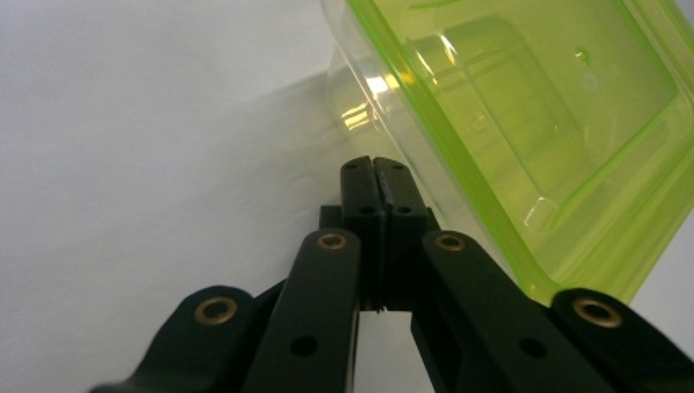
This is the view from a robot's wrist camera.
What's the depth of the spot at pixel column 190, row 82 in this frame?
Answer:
about 0.109 m
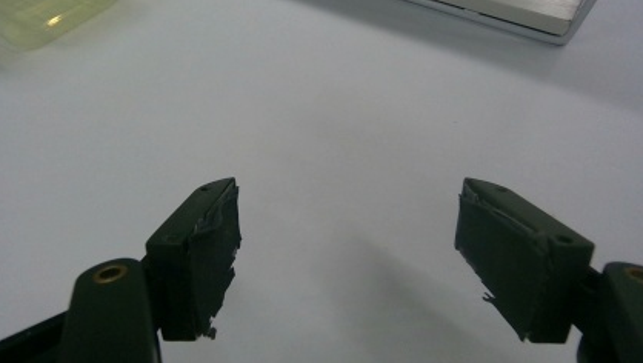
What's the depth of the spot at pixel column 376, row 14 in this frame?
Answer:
about 0.236 m
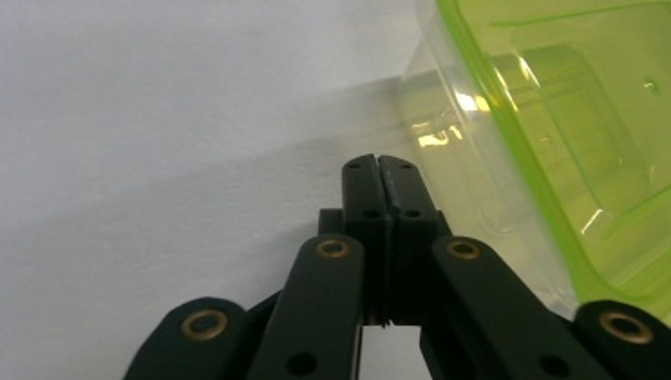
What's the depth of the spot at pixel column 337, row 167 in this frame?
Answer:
about 0.131 m
